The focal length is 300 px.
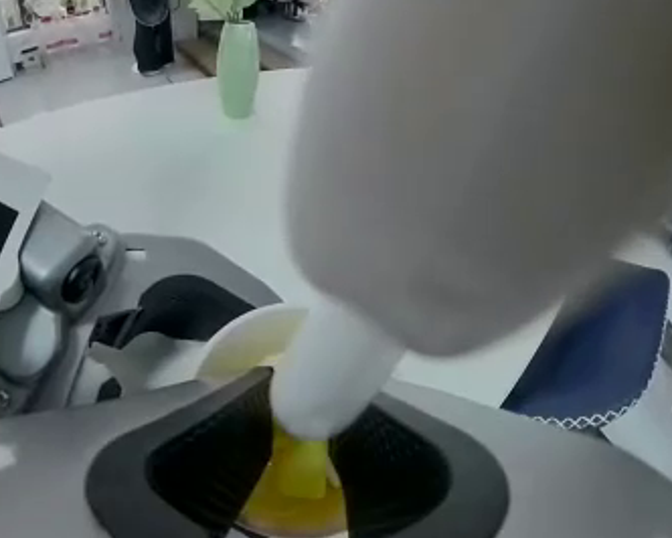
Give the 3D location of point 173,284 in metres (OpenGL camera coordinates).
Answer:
(-0.082, -0.009, -0.142)

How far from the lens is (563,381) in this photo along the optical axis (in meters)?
0.24

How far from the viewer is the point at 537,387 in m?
0.24

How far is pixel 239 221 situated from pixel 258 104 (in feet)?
0.83

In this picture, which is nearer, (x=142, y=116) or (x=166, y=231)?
(x=166, y=231)

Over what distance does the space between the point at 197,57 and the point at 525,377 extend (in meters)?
3.08

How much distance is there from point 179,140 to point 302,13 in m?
4.12

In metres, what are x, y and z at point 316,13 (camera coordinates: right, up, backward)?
(-0.196, 3.330, -3.137)

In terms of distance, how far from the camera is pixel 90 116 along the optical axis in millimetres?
317

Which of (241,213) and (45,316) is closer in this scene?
(45,316)

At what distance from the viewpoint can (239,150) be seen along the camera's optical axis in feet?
1.09

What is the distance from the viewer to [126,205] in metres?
0.25

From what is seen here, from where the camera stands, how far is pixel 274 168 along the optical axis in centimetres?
32.5

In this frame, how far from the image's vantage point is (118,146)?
0.29m

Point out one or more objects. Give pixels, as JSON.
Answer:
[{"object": "brush", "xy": [533, 25]}]

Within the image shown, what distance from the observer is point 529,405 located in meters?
0.23

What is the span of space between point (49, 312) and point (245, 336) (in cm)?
7.6

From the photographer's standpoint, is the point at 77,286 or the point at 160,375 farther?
the point at 160,375
